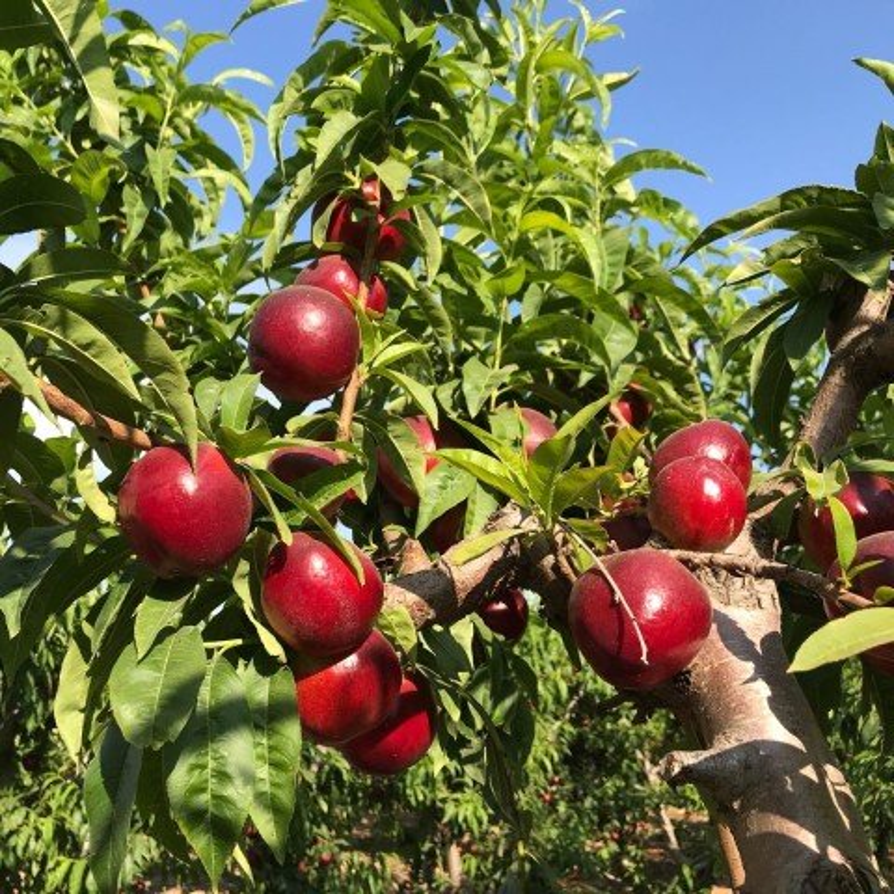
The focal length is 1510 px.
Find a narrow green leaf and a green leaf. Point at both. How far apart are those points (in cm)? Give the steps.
Narrow green leaf: at (274, 751), depth ≈ 73.7 cm
Green leaf: at (215, 768), depth ≈ 71.9 cm
Gap in the image plane ≈ 2.7 cm
Depth gap = 73.7 − 71.9 = 1.8 cm
Straight-line distance = √(gap in the image plane² + depth gap²) = √(2.7² + 1.8²) = 3.2 cm
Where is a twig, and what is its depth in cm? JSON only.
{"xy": [772, 574], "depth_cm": 76.1}
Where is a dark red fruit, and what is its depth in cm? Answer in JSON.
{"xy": [652, 611], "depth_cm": 76.0}
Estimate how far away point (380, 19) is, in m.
0.984
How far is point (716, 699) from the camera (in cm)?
81.3
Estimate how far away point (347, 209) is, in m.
1.012
